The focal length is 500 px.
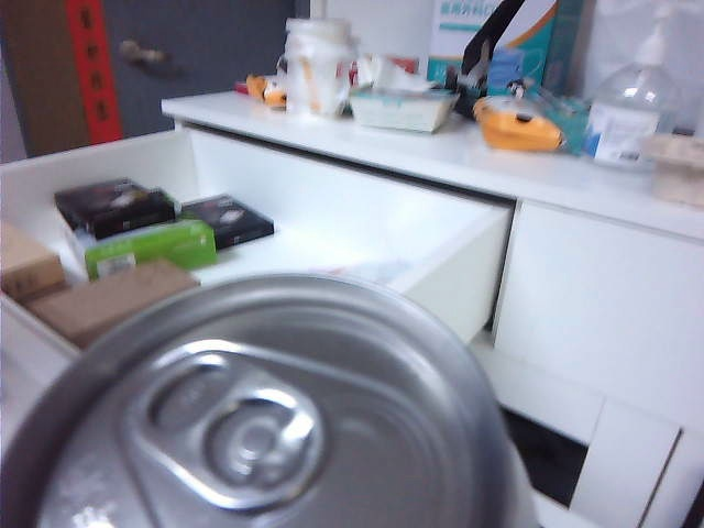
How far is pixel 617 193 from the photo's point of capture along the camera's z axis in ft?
1.59

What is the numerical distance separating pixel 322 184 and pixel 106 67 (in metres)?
1.77

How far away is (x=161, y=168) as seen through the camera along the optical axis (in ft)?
2.57

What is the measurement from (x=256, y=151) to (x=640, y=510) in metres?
0.66

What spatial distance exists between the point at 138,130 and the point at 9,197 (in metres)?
1.04

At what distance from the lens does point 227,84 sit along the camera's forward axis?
1.44m

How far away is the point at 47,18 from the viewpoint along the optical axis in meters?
1.77

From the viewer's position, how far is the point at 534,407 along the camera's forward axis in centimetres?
59.2

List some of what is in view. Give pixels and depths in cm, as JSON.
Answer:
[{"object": "green carton", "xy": [149, 245], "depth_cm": 58.4}, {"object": "brown cardboard box", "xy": [111, 300], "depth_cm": 50.5}]

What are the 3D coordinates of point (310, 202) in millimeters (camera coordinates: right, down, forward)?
(-67, -83, 698)

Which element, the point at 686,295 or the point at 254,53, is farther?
the point at 254,53

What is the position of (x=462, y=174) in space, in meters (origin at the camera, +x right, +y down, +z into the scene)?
(0.113, -0.096, 0.543)

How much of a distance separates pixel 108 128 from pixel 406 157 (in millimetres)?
1922

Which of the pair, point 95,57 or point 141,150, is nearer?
point 141,150

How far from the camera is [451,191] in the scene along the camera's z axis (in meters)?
0.58

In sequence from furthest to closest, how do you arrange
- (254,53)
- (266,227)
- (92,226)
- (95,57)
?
(95,57)
(254,53)
(266,227)
(92,226)

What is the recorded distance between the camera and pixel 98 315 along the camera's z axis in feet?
1.59

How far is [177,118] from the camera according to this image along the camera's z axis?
31.68 inches
